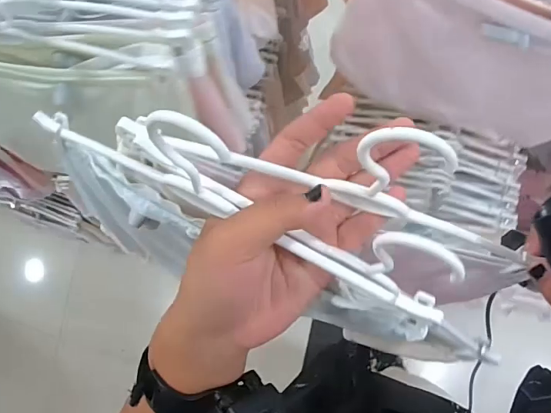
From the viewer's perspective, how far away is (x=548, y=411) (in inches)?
11.46

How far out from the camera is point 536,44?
0.337 metres

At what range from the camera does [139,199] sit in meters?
0.286

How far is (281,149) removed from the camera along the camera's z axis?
9.75 inches

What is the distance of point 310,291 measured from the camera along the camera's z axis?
0.797ft

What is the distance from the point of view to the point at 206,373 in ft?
0.830
